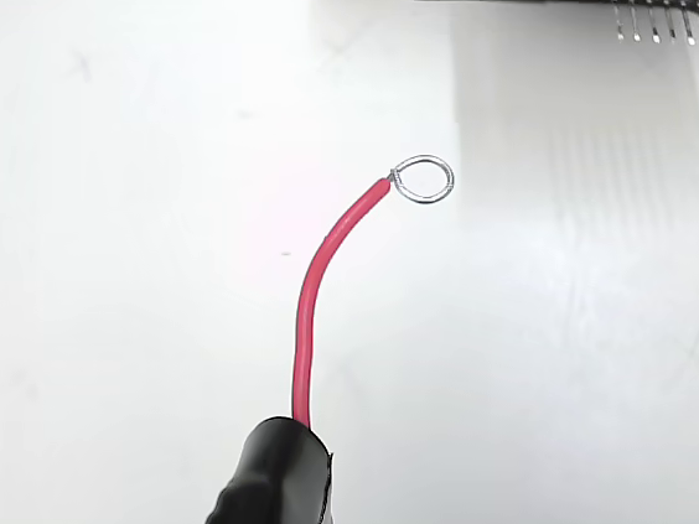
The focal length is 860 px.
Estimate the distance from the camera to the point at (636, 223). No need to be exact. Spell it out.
twenty-six centimetres
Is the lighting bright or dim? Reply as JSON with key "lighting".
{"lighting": "bright"}
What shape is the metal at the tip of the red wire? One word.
Loop
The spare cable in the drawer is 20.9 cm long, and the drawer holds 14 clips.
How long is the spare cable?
20.9 cm long
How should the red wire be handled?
Grip it lightly by its coating and avoid bending it sharply.
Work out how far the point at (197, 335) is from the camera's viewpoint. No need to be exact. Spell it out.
twenty-seven centimetres
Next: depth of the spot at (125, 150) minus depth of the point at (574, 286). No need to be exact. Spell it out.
four centimetres
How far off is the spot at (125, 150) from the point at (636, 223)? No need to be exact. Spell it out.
eighteen centimetres
